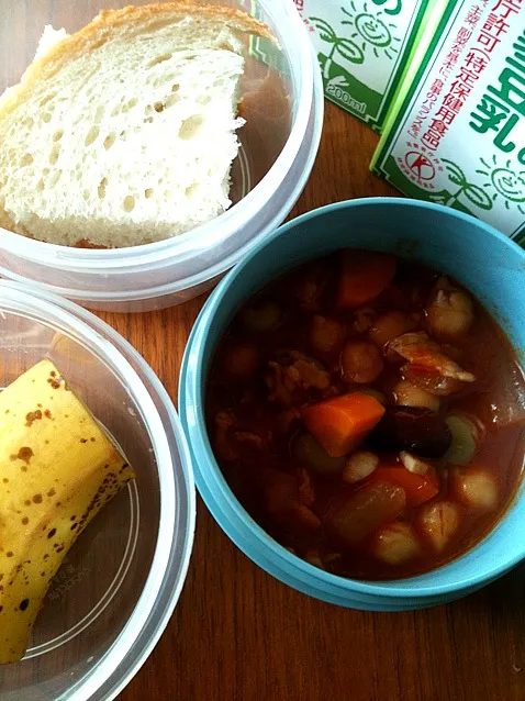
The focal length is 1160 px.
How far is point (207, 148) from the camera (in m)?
0.290
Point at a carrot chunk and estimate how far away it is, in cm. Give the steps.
Position in the image: (343, 421)
Edges: (310, 432), (383, 407)
Size in the image = sqrt((383 - 310)^2 + (432 - 407)^2) = 77 px
Real size: about 1.9 cm
Distance from the camera = focal length * real size / size in the image = 1160 * 1.9 / 77 = 28.6 cm
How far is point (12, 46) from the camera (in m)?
0.310
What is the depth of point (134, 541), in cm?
29.6
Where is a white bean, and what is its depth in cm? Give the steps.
Position in the image: (449, 314)
Edges: (439, 338), (460, 290)
Size in the image = sqrt((460 - 439)^2 + (338 - 290)^2) = 52 px
Real size: about 1.3 cm
Distance from the camera = focal length * real size / size in the image = 1160 * 1.3 / 52 = 29.0 cm
